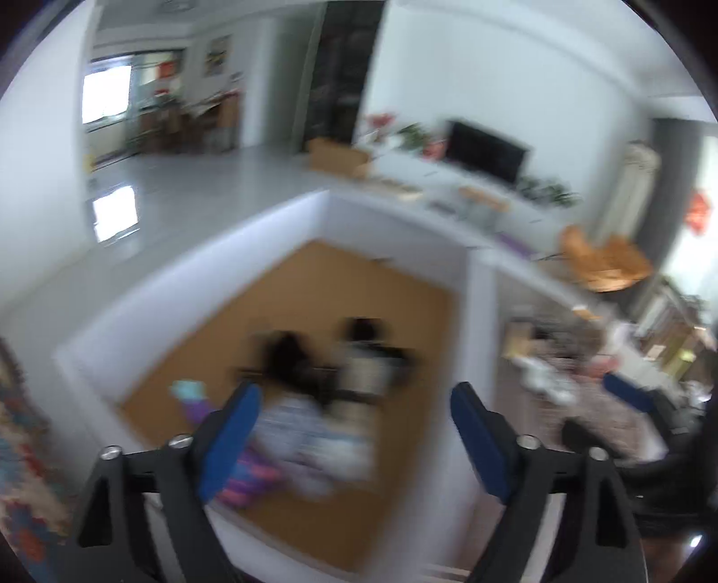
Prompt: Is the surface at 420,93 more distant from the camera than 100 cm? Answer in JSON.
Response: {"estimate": true}

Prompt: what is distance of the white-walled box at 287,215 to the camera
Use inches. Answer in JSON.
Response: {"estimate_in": 15.7}

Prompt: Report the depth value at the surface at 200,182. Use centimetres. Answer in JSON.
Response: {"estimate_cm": 222.8}

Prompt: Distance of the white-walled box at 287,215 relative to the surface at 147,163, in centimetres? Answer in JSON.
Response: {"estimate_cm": 401.7}

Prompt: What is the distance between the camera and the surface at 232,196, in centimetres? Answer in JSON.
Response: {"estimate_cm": 203.1}

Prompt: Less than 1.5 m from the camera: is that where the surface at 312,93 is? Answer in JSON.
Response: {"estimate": false}

